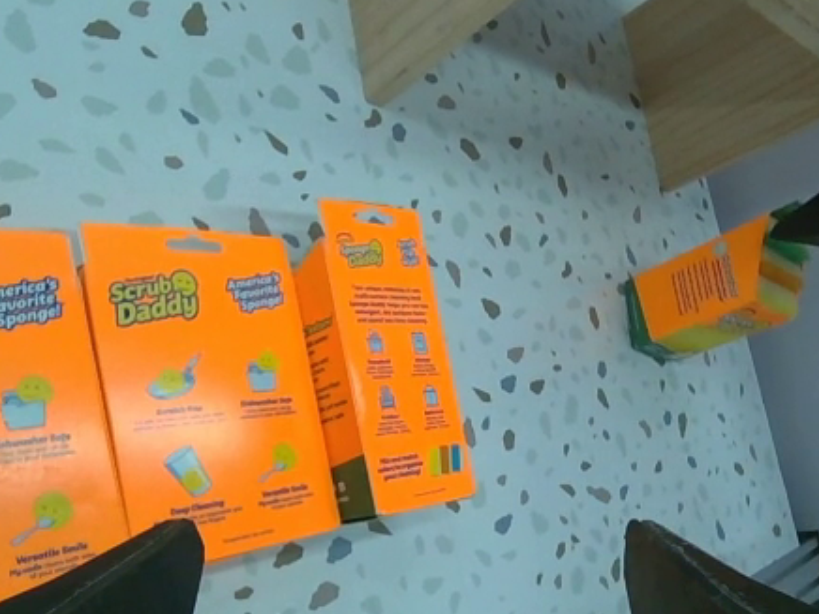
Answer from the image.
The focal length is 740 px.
Operator: Looking at this picture, how long is the orange pack located at (369,305)?
Robot: Measured end to end, the orange pack located at (369,305) is approximately 6.3 inches.
